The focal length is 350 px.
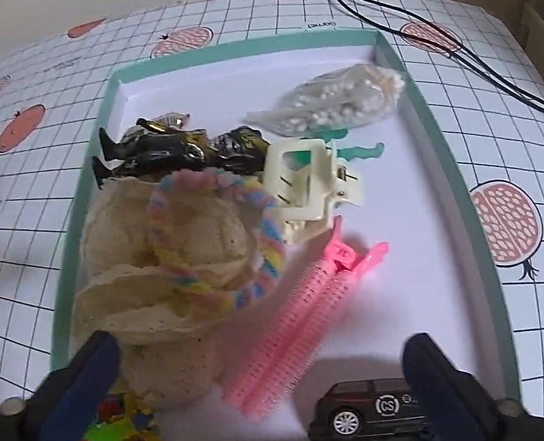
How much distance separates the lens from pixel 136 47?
1.080 ft

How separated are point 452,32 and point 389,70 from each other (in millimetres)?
171

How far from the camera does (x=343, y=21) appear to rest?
0.31 m

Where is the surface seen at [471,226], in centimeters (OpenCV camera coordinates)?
(10.7, 0.2, 16.4)

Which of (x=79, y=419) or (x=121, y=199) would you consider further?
(x=121, y=199)

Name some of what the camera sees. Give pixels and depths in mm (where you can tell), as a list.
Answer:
- cream knitted cloth (138, 286): 144 mm
- pastel braided ring (268, 253)
- teal-rimmed white box (448, 173): 184 mm
- black toy car (370, 407): 121 mm
- pink hair roller clip (297, 332): 149 mm

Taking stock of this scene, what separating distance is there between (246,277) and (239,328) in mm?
39

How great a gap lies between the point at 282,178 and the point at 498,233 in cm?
14.1

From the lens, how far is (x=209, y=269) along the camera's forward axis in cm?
14.8

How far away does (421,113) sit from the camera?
0.21 meters

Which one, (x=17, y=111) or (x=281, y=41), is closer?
(x=281, y=41)

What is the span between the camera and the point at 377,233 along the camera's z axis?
19.1 cm

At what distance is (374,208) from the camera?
199mm

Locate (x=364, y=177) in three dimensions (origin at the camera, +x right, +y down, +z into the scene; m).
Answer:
(0.057, -0.027, 0.210)

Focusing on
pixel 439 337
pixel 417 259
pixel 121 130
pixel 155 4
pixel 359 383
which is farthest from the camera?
pixel 155 4

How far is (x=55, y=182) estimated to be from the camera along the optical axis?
0.797 ft

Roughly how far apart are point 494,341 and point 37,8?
670 millimetres

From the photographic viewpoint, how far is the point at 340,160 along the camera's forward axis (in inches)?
6.77
